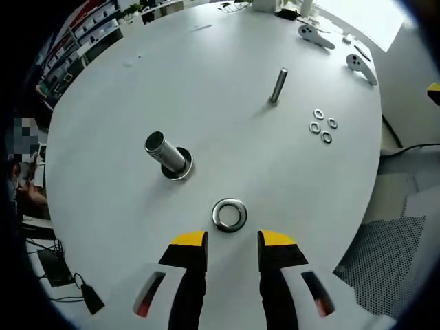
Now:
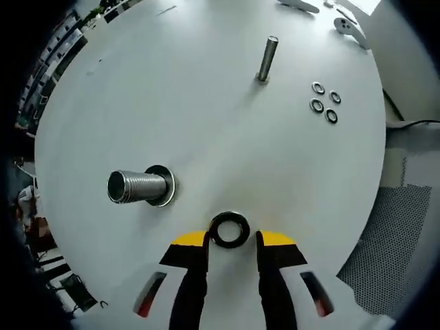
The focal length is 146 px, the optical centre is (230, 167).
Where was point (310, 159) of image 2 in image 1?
[304, 167]
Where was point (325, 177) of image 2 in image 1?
[316, 184]
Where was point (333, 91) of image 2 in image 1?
[331, 118]
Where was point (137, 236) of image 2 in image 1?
[141, 207]
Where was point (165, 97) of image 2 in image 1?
[195, 101]
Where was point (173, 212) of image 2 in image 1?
[183, 190]
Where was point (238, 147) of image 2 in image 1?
[247, 148]
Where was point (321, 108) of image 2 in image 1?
[318, 131]
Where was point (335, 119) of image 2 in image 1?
[329, 140]
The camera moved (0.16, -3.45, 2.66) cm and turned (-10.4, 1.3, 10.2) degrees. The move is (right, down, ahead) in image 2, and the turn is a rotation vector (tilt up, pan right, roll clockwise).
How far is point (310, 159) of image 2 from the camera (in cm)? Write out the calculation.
Same point in image 1: (304, 167)
Lens distortion: too large to triangulate
Depth: about 12.5 cm
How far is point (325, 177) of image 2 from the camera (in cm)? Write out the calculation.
Same point in image 1: (316, 184)
Lens distortion: too large to triangulate
Depth: about 12.3 cm
